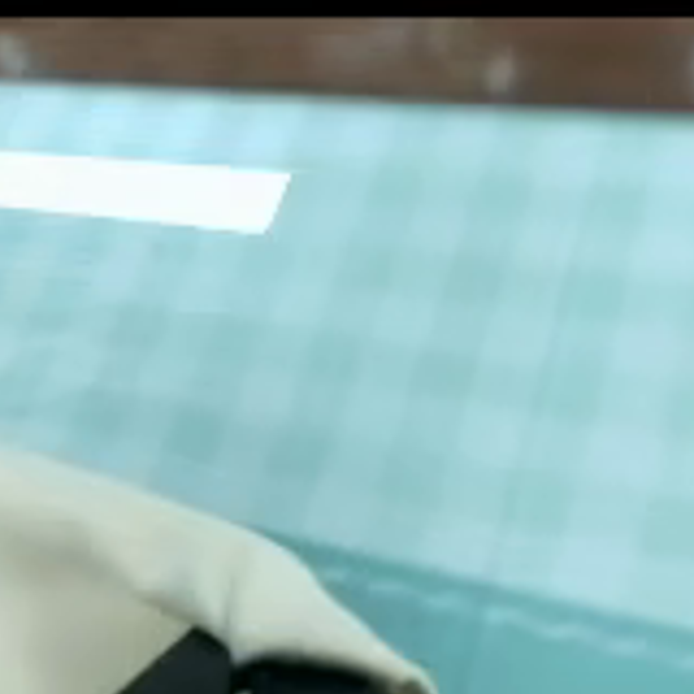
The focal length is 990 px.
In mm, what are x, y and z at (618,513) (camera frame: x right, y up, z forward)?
(157, -98, 593)

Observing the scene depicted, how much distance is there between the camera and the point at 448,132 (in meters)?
0.769

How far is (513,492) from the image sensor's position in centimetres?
61.2

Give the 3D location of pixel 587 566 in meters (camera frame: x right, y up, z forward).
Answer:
(0.138, -0.126, 0.582)

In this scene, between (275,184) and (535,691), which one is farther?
(275,184)

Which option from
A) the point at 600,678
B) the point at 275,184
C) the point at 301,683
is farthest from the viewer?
the point at 275,184

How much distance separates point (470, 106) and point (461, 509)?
31.9 cm

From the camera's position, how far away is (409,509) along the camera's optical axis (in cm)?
62.0

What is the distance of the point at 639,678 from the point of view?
0.542 m

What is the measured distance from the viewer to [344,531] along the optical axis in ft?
2.035

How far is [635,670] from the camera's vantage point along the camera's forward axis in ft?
1.787

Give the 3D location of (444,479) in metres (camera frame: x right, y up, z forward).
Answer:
(0.061, -0.083, 0.626)

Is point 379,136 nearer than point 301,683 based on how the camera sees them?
No

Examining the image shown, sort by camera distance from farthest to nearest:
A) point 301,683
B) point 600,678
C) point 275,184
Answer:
point 275,184
point 600,678
point 301,683

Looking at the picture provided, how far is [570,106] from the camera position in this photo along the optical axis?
2.468ft

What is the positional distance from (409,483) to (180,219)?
0.957 feet

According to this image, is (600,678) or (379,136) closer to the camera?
(600,678)

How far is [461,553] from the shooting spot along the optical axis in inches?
23.59

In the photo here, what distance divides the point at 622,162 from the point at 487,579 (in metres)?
0.316

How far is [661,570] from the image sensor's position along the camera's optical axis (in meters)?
0.572

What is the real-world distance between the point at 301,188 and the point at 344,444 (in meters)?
0.223

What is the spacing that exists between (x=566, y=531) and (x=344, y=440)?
15.0cm

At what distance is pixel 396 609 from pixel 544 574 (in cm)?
8.8
